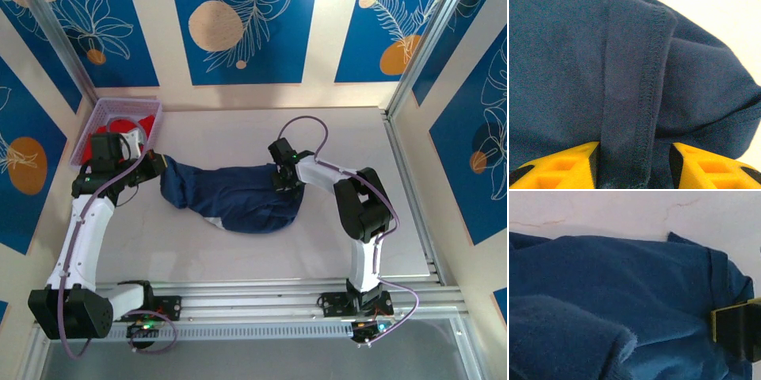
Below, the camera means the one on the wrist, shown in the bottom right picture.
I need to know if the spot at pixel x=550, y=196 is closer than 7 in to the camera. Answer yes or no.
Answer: No
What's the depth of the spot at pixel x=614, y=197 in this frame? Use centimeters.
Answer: 45.6 cm
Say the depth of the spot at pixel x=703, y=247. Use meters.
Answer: 0.505 m
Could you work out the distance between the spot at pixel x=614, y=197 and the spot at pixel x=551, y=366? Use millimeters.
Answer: 395 mm
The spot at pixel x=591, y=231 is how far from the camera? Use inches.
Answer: 16.7 in
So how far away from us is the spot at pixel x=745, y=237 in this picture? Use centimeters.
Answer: 60.8 cm
